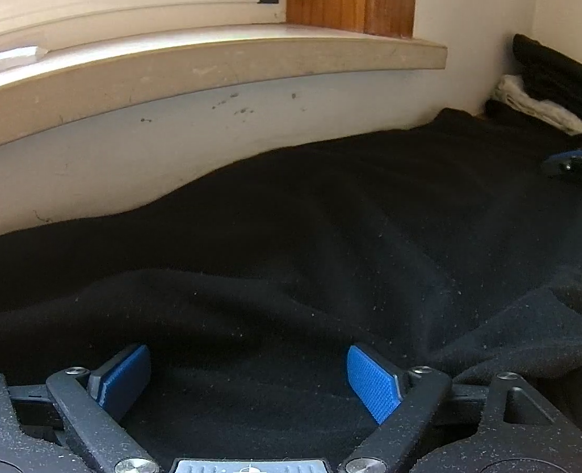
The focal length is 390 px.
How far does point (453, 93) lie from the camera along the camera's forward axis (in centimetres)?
51.4

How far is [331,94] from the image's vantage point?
342mm

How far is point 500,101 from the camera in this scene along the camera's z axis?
0.595m

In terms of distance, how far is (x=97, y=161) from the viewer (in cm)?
21.8

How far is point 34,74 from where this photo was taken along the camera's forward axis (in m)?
0.135

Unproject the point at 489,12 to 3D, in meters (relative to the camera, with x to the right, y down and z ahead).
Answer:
(0.337, -0.369, 0.508)

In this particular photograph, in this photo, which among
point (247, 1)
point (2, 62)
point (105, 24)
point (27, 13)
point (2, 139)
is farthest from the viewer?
point (247, 1)

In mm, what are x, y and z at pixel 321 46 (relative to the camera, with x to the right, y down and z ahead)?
(24, -134, 254)

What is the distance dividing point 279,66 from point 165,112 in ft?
0.262

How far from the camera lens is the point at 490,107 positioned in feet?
1.940

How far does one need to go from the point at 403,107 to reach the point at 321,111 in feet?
0.481

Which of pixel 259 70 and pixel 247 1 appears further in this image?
pixel 247 1

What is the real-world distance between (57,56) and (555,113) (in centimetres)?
69.5

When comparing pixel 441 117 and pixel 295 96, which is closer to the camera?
pixel 295 96

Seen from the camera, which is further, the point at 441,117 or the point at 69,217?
the point at 441,117

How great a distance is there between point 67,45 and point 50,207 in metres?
0.139

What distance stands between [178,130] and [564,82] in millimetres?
664

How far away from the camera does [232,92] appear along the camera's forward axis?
0.883 feet

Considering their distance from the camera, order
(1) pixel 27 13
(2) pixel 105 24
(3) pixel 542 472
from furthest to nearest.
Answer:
(2) pixel 105 24 → (1) pixel 27 13 → (3) pixel 542 472

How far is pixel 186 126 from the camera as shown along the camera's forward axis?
10.02 inches

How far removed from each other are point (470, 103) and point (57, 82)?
598mm

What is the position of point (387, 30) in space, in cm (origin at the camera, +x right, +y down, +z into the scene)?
(9.8, -20.0, 33.6)

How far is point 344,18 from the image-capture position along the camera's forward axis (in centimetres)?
33.3
